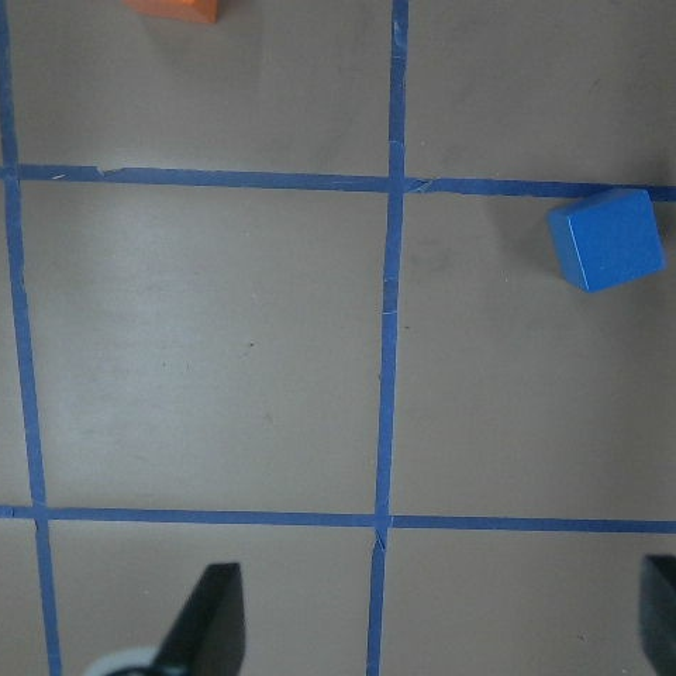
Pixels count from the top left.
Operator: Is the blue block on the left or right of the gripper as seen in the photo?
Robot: Right
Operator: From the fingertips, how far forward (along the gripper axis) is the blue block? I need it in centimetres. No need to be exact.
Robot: 23 cm
